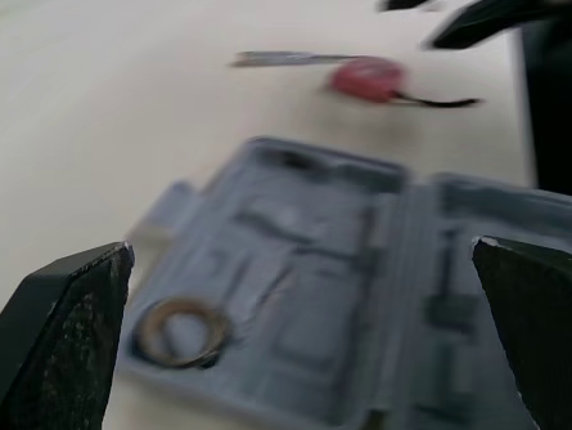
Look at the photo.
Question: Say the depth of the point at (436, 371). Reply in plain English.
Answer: From where the picture was taken, the point at (436, 371) is about 234 millimetres away.

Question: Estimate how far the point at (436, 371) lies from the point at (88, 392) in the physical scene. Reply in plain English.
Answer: Measured point to point, the point at (88, 392) and the point at (436, 371) are 191 millimetres apart.

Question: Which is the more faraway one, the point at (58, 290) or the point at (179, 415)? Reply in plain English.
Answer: In terms of distance to the camera, between the point at (58, 290) and the point at (179, 415) the larger belongs to the point at (179, 415).

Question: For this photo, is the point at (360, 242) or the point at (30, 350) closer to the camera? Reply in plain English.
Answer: Checking the point at (360, 242) against the point at (30, 350), the one with less depth is the point at (30, 350).

